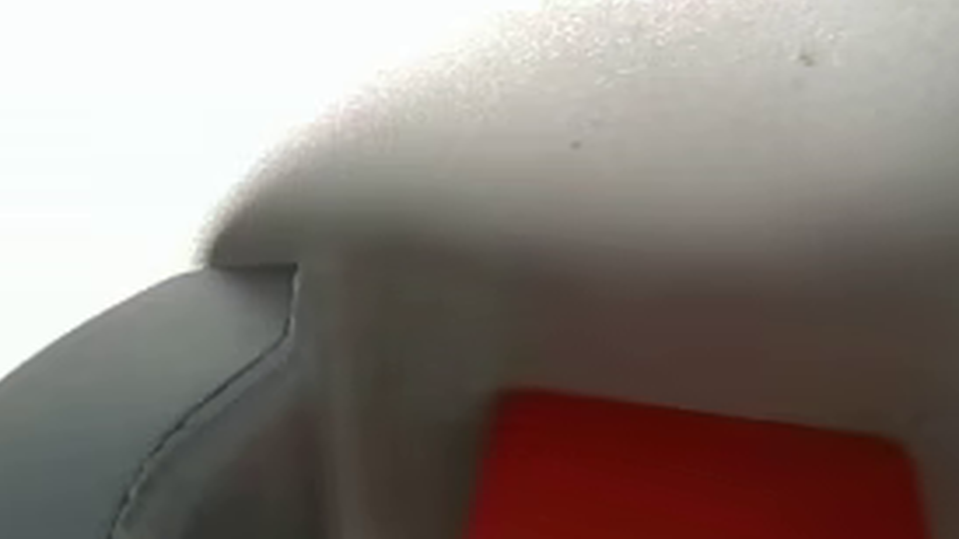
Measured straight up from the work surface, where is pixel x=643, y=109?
0.0 centimetres
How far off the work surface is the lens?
11.5 centimetres
